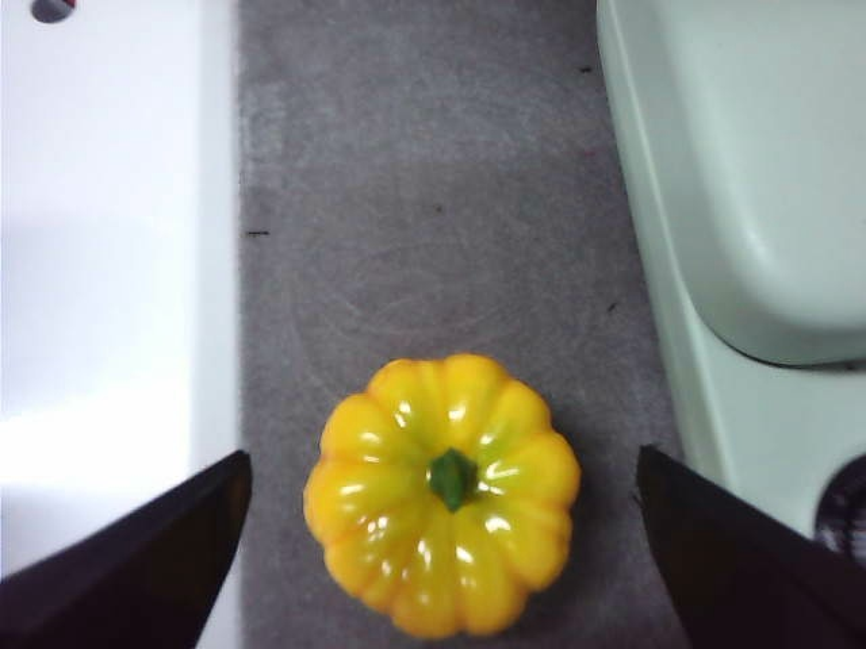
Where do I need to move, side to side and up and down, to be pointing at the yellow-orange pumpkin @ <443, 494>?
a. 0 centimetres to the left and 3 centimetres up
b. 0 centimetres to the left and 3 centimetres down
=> b
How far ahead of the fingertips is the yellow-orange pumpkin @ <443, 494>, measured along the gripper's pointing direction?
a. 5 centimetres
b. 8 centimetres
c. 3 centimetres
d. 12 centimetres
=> c
